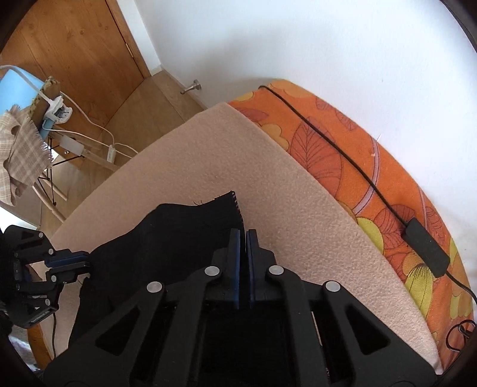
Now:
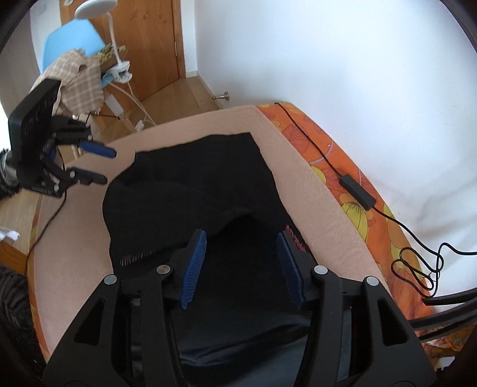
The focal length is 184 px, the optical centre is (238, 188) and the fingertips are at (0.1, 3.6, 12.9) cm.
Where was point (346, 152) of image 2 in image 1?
[398, 159]
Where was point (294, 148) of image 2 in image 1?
[320, 185]
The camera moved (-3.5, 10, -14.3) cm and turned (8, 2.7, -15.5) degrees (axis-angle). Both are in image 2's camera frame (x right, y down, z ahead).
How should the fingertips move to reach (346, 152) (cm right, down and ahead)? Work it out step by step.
Same point in image 1: (398, 159)
Lens distortion: too large to triangulate
Estimated depth ≈ 28.2 cm
Right of the camera ≈ 19.3 cm
Down from the camera ≈ -6.5 cm
Offset = (right, down, depth) - fingertips = (19.3, -6.5, 28.2) - (0.1, 3.6, 12.9) = (19.2, -10.1, 15.3) cm
Would closing now pinch that exact spot? no
